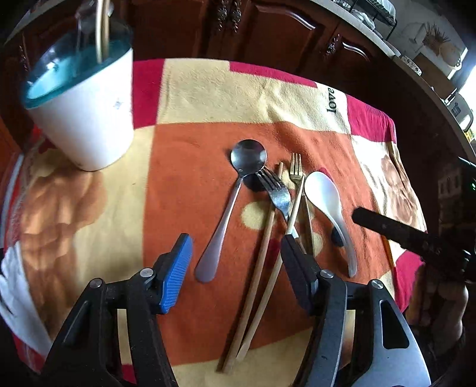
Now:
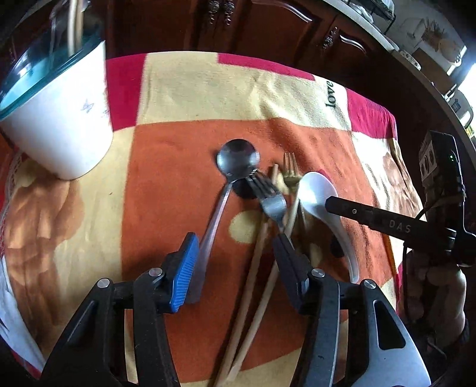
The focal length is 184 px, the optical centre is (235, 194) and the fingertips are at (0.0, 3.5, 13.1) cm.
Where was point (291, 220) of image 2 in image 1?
[296, 210]
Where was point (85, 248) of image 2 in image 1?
[107, 232]
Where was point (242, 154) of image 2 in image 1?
[251, 153]
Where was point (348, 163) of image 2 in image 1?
[347, 163]
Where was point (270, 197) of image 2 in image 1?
[277, 190]
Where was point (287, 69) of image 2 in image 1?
[291, 77]
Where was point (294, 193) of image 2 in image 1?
[298, 187]
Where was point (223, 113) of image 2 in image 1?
[235, 116]
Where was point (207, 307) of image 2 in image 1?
[220, 286]
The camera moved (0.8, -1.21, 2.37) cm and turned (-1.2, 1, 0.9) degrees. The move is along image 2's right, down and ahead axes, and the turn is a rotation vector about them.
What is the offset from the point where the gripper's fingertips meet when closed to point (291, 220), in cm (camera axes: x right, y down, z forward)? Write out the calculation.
Match in image 1: (296, 210)
Lens distortion: small
Without the rotation = (296, 210) rotated by (1.2, -1, -0.9) degrees = (293, 205)
Parallax in y = 205 - 220 = -15 px
Pixels from centre = 205 - 194 = 11 px
Depth = (focal length * move down - pixels from centre * move ahead) / parallax = (184 * (-1.21) - 11 * 2.37) / (-15) = (-222.64 - 26.07) / (-15) = -248.71 / (-15) = 16.6 cm
Right of the camera ~ 5.3 cm
Down from the camera ~ 2.4 cm
Offset = (right, down, depth) - fingertips = (5.3, 2.4, 16.6) - (0.0, 3.5, 13.1) = (5.3, -1.1, 3.5) cm
Would closing now pinch that exact spot? no
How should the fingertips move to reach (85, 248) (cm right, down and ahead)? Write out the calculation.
Match in image 1: (107, 232)
Lens distortion: too large to triangulate
Depth by eye ~ 11.7 cm
Right of the camera ~ -13.3 cm
Down from the camera ~ 4.7 cm
Offset = (right, down, depth) - fingertips = (-13.3, 4.7, 11.7) - (0.0, 3.5, 13.1) = (-13.3, 1.2, -1.4) cm
Would closing now pinch that exact spot? no
